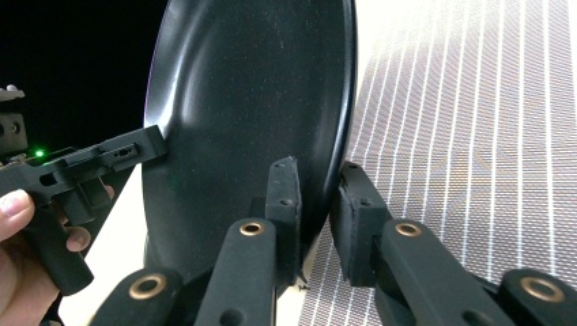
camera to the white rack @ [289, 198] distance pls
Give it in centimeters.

Not in view.

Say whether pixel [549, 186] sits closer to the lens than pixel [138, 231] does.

Yes.

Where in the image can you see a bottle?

Not in view.

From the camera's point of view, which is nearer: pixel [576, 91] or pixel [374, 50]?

Pixel [576, 91].

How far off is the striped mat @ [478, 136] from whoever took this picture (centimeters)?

About 19.6cm.

